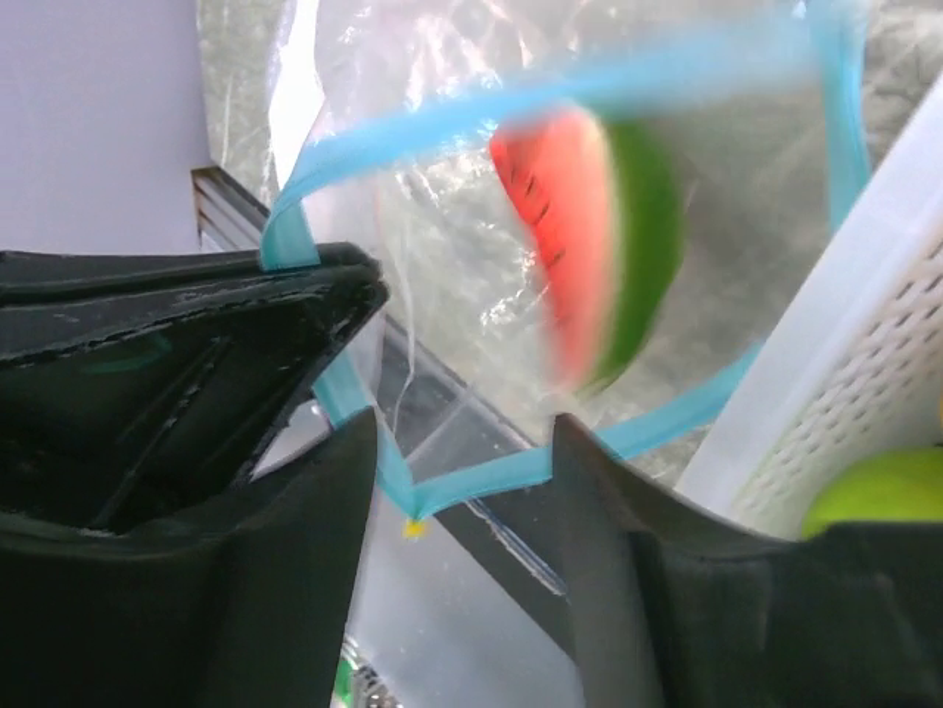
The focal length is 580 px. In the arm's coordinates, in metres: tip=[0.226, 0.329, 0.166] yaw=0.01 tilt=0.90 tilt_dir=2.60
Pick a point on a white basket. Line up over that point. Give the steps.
White basket: at (843, 387)
Where the gripper would land: (738, 288)
Gap right in the picture: about 0.068 m
Gap up in the picture: about 0.016 m (measured parallel to the ground, though from here the point appears below the landing spot)
Picture right, in the arm's axes = (cos(yaw), sin(yaw)) = (cos(0.01), sin(0.01)) = (1.000, 0.010)
Picture up, in the arm's axes = (-sin(yaw), cos(yaw)) = (-0.010, 1.000)
Move = gap right * picture right + gap up * picture up = 0.068 * (1.000, 0.010) + 0.016 * (-0.010, 1.000) = (0.068, 0.017) m
New position = tip + move = (0.226, 0.329) + (0.068, 0.017) = (0.294, 0.346) m
Distance to move = sqrt(0.068^2 + 0.017^2) = 0.070 m
Lined up before moving (within 0.02 m)? 0.070 >= 0.02, so no
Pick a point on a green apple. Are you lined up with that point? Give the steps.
Green apple: at (895, 486)
Where the gripper would land: (738, 288)
Gap right in the picture: about 0.079 m
Gap up in the picture: about -0.034 m
Picture right, in the arm's axes = (cos(yaw), sin(yaw)) = (cos(0.01), sin(0.01)) = (1.000, 0.010)
Picture up, in the arm's axes = (-sin(yaw), cos(yaw)) = (-0.010, 1.000)
Move = gap right * picture right + gap up * picture up = 0.079 * (1.000, 0.010) + (-0.034) * (-0.010, 1.000) = (0.079, -0.033) m
New position = tip + move = (0.226, 0.329) + (0.079, -0.033) = (0.305, 0.296) m
Distance to move = sqrt(0.079^2 + (-0.033)^2) = 0.086 m
Lined up (within 0.02 m)? 0.086 >= 0.02, so no
